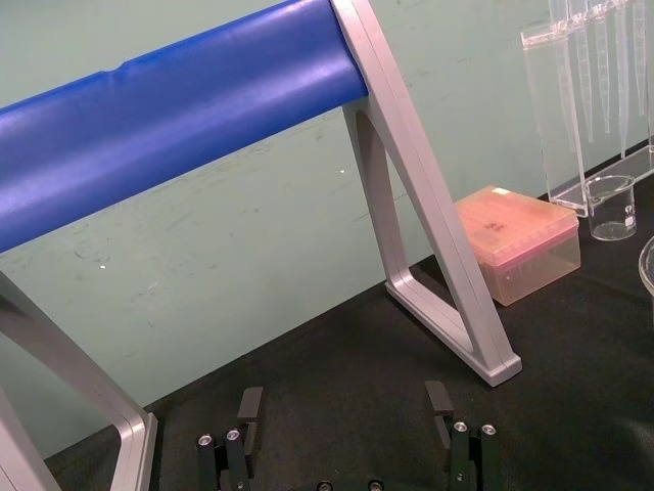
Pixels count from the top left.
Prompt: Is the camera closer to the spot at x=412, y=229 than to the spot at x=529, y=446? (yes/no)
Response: No.

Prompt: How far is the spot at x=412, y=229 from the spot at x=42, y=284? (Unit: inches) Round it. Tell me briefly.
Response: Estimated: 24 in.

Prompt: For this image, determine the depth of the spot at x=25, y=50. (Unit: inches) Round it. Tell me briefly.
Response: 20 in or so.

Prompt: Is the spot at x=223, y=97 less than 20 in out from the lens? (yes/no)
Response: Yes.

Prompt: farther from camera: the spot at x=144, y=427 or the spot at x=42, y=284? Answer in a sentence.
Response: It would be the spot at x=42, y=284.

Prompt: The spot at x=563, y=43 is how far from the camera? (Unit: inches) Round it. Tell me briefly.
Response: Around 11 in.

